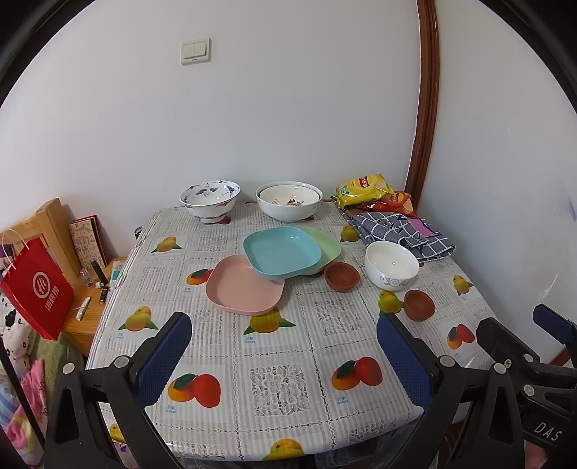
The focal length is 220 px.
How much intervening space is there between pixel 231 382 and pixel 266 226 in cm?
42.6

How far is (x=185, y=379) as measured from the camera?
0.271 meters

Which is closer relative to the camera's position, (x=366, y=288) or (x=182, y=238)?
(x=366, y=288)

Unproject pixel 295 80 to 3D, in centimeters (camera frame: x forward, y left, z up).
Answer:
(53.6, -3.3, 52.4)

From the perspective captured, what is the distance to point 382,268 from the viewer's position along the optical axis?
0.470 metres

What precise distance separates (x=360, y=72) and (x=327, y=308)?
732 mm

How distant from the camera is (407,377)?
73 mm

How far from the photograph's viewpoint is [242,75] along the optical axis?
0.501 meters

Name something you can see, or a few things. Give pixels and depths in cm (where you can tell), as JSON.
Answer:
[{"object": "large white bowl", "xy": [289, 200]}, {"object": "blue plate", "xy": [282, 251], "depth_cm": 46.8}, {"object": "blue-patterned footed bowl", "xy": [210, 200]}, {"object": "checked cloth", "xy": [400, 231]}, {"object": "counter", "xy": [224, 364], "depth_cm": 30.1}, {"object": "pink plate", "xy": [245, 285], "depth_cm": 43.2}]

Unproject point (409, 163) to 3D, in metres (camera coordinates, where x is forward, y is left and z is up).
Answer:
(0.757, -0.508, 0.358)

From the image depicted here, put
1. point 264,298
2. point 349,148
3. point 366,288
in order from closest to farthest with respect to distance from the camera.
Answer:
point 264,298 < point 366,288 < point 349,148

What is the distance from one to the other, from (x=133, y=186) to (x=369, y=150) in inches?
33.84

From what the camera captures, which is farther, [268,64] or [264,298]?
[268,64]

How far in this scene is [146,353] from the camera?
0.070 metres

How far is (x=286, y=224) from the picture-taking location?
2.057 feet

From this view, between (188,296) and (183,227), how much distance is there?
274 millimetres

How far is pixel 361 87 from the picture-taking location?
0.564 m

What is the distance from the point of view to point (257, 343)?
1.103 ft
